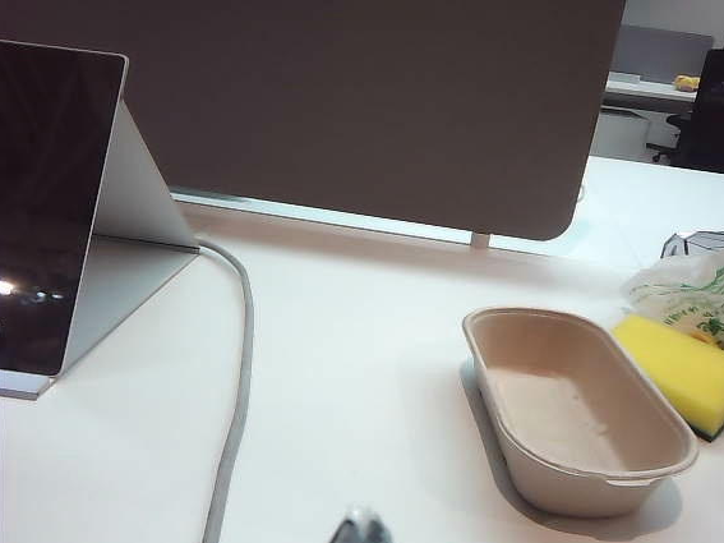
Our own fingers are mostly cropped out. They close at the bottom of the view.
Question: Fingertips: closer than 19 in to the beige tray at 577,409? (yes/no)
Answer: yes

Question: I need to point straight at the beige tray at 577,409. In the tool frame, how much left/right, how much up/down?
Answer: right 4.8 in, down 7.9 in

